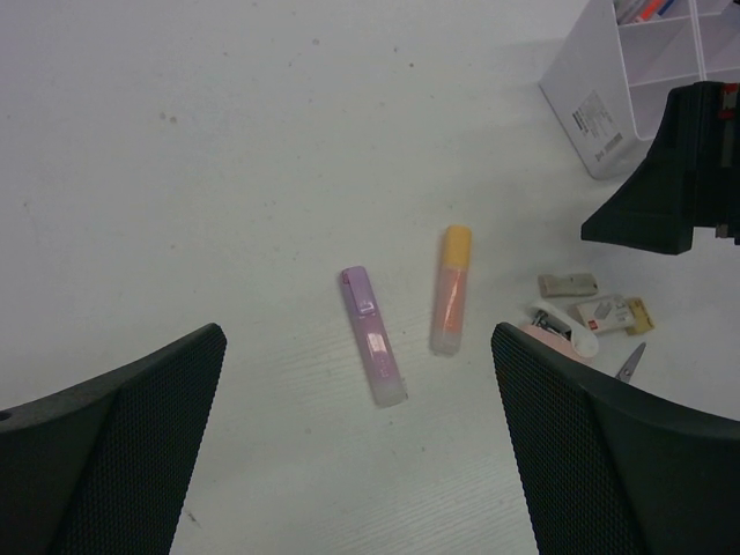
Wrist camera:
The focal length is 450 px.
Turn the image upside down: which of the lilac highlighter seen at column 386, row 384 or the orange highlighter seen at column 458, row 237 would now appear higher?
The lilac highlighter
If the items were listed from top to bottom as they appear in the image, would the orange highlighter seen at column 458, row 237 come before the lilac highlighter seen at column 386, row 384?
Yes
